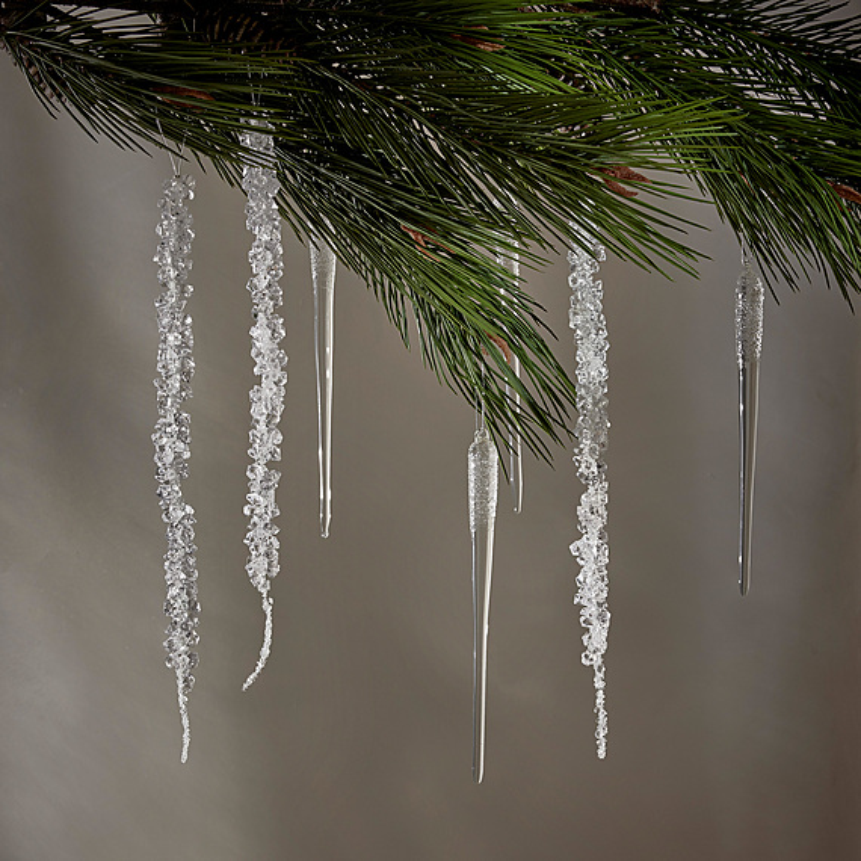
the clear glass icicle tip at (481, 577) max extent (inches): 5
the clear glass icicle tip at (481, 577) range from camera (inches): 23
